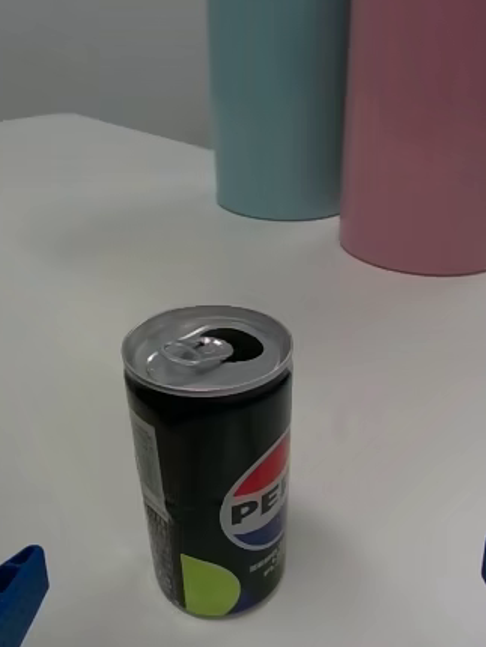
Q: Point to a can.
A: (208,480)
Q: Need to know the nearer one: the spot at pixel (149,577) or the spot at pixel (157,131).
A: spot at pixel (149,577)
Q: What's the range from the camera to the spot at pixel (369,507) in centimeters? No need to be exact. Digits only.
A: 26
